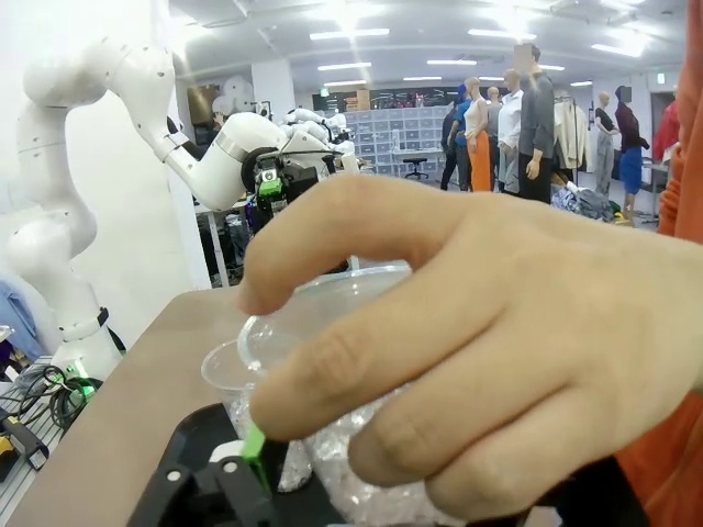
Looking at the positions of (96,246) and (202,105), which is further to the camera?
(202,105)

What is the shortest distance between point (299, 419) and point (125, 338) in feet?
7.071

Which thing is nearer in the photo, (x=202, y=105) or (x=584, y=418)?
(x=584, y=418)

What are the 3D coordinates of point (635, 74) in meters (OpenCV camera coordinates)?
(4.522, -3.142, 4.451)

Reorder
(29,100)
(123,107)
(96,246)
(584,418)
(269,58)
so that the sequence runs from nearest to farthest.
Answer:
(584,418) < (29,100) < (123,107) < (96,246) < (269,58)

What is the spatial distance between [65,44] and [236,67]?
533.1 cm

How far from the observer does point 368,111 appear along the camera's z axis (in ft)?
17.076

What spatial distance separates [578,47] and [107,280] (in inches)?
232.94

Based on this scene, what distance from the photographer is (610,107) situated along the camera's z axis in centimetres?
406.4

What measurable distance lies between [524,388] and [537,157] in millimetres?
3069

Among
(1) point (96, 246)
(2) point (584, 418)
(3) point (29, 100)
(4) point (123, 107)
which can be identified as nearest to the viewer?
(2) point (584, 418)

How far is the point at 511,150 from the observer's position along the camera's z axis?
318.6 centimetres

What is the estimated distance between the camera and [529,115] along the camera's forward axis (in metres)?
2.574

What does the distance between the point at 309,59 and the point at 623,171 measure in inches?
163.78

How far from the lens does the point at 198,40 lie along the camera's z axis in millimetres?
3733

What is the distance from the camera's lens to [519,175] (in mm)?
2985

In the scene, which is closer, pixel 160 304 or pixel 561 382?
pixel 561 382

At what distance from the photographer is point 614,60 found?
4.359 m

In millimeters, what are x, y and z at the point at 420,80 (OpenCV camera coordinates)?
(1053, -2722, 5066)

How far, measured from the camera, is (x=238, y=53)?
14.833 ft

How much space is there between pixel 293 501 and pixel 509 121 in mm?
3545

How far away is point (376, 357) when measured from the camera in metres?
0.090

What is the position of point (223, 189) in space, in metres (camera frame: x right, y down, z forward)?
(-0.197, -0.141, 0.623)
